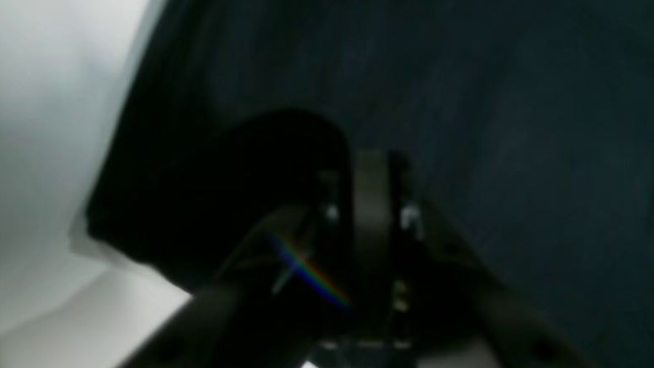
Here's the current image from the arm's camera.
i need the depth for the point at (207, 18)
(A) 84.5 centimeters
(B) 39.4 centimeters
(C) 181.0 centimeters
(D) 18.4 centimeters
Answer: D
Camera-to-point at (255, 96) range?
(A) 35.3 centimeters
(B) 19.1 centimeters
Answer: B
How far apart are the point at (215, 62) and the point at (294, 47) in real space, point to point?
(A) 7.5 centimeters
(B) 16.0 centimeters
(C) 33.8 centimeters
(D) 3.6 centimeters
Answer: D
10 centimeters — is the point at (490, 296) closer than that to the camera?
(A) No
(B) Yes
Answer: B
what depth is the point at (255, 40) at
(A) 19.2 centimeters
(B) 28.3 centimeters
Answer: A
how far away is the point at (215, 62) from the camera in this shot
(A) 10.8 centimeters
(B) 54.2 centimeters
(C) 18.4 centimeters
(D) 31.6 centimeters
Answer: C
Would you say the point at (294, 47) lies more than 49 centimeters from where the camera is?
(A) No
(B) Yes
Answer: A
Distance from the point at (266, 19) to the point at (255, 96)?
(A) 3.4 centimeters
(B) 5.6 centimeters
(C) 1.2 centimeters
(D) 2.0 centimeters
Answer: A
